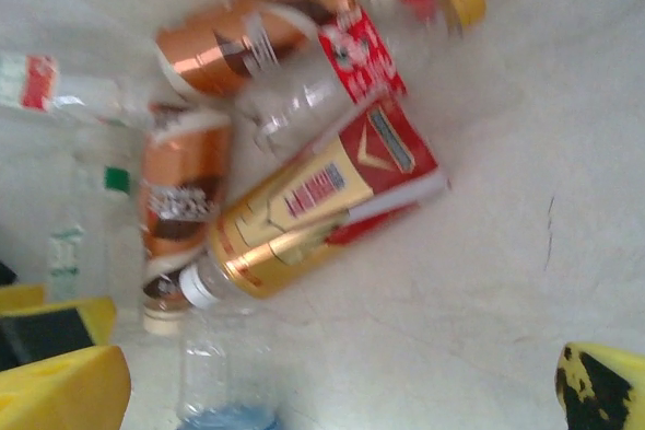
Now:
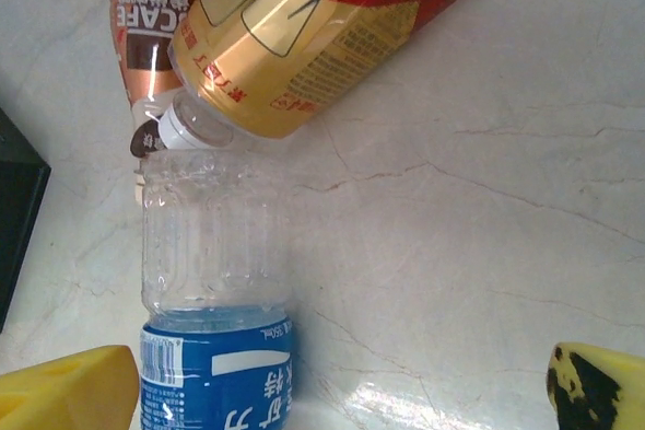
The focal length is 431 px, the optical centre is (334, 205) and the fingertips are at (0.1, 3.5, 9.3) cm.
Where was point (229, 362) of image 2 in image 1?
out of view
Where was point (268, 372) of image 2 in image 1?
out of view
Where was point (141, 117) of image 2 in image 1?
[158, 268]
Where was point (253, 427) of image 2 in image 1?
out of view
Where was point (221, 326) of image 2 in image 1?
out of view
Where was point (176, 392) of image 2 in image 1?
out of view
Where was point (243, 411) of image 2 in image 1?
out of view
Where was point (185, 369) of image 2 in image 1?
out of view
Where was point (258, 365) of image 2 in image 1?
out of view
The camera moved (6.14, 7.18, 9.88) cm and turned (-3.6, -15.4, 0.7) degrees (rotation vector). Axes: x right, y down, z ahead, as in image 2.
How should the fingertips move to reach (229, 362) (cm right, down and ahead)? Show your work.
Same point in image 1: out of view, so can't triangulate
Depth by eye ≈ 16.3 cm
Right of the camera = (x − centre x) × depth / focal length = (229 − 334) × 16.3 / 431 = -4.0 cm
Down from the camera = (y − centre y) × depth / focal length = (362 − 205) × 16.3 / 431 = 5.9 cm
From the fingertips = (right, down, depth) − fingertips = (-4.0, 5.9, 16.3) − (0.1, 3.5, 9.3) = (-4.1, 2.4, 7.0) cm
Would the fingertips close on that exact spot? no
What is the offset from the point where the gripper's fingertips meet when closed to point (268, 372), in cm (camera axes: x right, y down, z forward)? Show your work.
Same point in image 1: out of view, so can't triangulate
Depth by eye ≈ 17.3 cm
Right of the camera = (x − centre x) × depth / focal length = (268 − 334) × 17.3 / 431 = -2.6 cm
Down from the camera = (y − centre y) × depth / focal length = (372 − 205) × 17.3 / 431 = 6.7 cm
From the fingertips = (right, down, depth) − fingertips = (-2.6, 6.7, 17.3) − (0.1, 3.5, 9.3) = (-2.7, 3.2, 8.0) cm
Would the fingertips close on that exact spot? no
